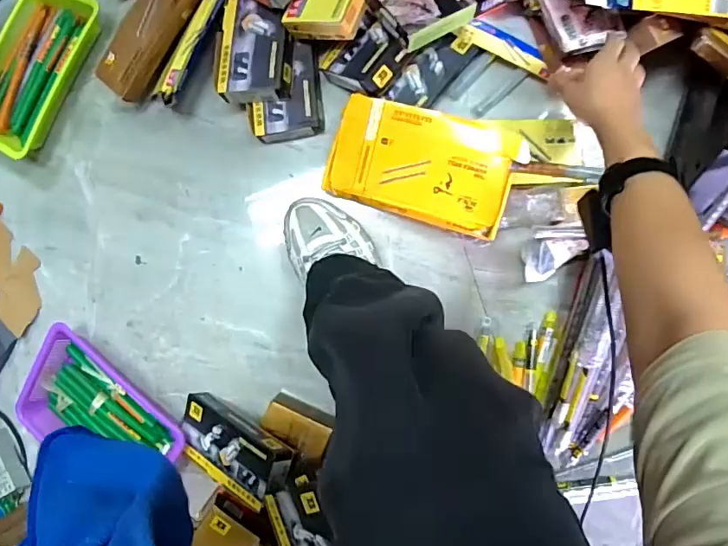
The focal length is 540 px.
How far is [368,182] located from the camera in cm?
70.0

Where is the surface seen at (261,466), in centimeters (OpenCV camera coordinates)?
(-13.6, 24.4, 64.2)

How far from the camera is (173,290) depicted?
776 mm

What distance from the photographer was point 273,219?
76.5cm

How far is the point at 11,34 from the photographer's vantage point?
73.4 cm

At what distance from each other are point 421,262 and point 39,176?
2.125ft

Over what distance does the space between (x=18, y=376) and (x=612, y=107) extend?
96.9cm

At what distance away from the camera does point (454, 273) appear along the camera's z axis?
731 mm

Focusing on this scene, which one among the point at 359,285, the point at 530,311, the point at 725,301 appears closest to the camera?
the point at 725,301

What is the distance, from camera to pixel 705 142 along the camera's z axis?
643 millimetres

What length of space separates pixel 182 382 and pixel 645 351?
64.9cm

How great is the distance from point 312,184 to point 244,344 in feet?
0.82

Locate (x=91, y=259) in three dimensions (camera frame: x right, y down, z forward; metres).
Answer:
(-0.434, -0.026, 0.768)

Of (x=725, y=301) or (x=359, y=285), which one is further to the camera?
(x=359, y=285)

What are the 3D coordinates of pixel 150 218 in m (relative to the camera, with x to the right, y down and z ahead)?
(-0.327, -0.084, 0.766)

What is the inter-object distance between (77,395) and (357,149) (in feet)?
1.87

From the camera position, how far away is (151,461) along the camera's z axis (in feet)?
1.02

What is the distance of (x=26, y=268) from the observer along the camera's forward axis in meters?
0.77

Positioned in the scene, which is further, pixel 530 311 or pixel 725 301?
pixel 530 311

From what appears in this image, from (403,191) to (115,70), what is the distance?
46.6 centimetres

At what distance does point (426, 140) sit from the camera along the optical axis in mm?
672

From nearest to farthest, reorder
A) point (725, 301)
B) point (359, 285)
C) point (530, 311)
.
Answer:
1. point (725, 301)
2. point (359, 285)
3. point (530, 311)
